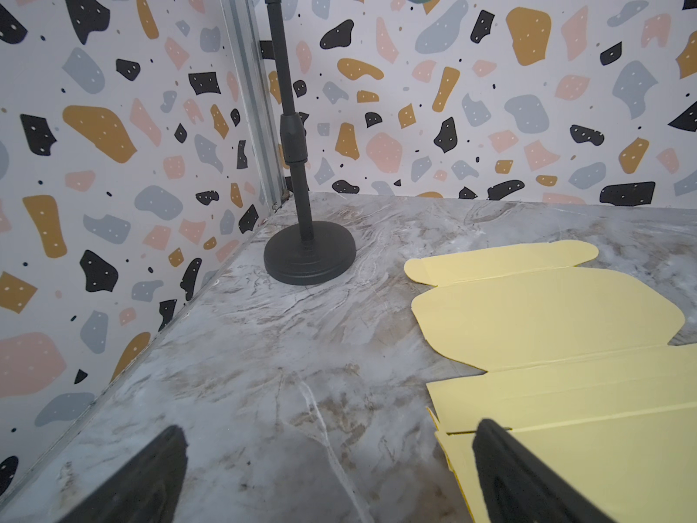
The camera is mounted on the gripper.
Query: 60 centimetres — is point column 587, row 51 closer than that to the camera? Return a boolean.
Result: True
Query: depth check: point column 647, row 335 vs point column 427, row 160, which is farther
Result: Point column 427, row 160 is farther.
Query: What's the camera depth reading for point column 606, row 271?
Result: Estimated at 31.3 centimetres.
Query: Is point column 598, row 412 more distant from the camera than 10 centimetres? Return a boolean.
Result: True
Query: Distance from point column 11, row 411 to point column 427, row 160?
Result: roughly 53.9 centimetres
Query: Find the distance between point column 285, row 348 and the camera.
Result: It's about 25.8 centimetres away.
Query: Report the depth value at point column 11, row 411.
Result: About 21.5 centimetres from the camera.
